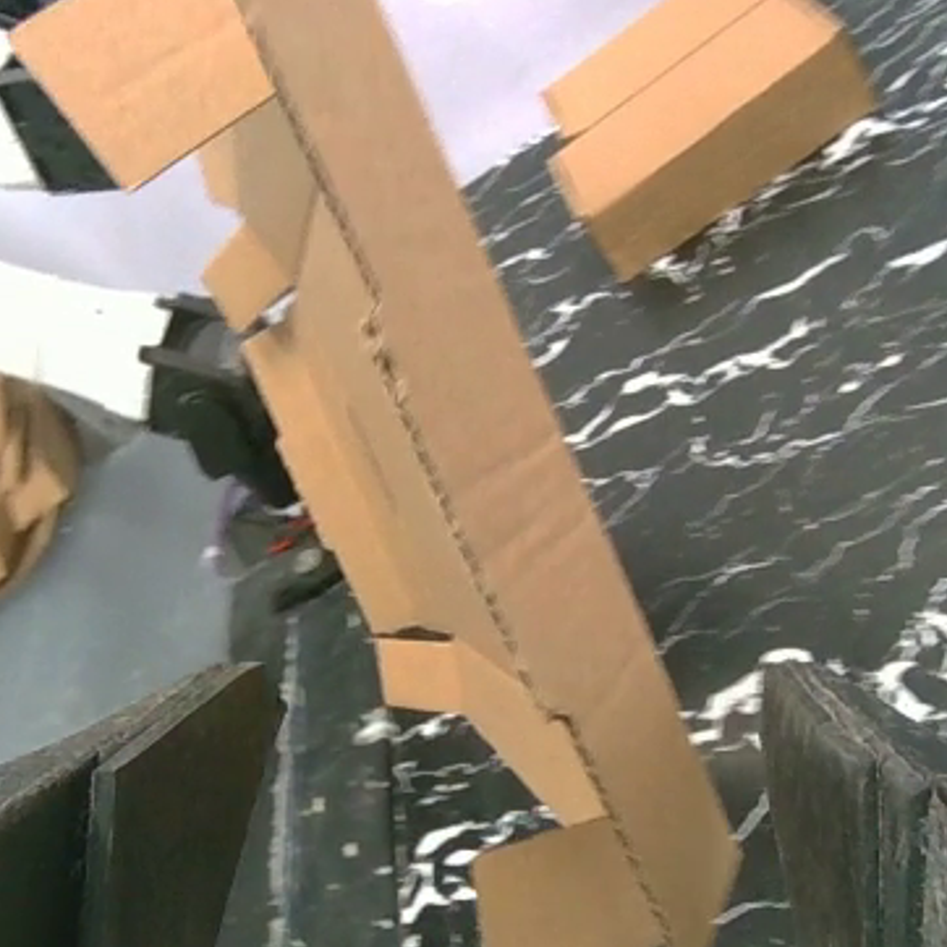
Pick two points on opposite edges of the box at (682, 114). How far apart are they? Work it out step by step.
Actual span ≈ 18.4 cm
Edges: (565, 197), (828, 12)
Span in the image = √((828 - 565)² + (197 - 12)²) = 322 px
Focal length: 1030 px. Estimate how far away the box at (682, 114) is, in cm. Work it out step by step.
Depth = focal length · actual span / span in the image = 1030 · 18.4 / 322 = 58.9 cm
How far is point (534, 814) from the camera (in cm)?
45.9
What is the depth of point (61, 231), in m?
0.86
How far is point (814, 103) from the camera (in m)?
0.59
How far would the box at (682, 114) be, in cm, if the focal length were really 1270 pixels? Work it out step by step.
Depth = focal length · actual span / span in the image = 1270 · 18.4 / 322 = 72.6 cm
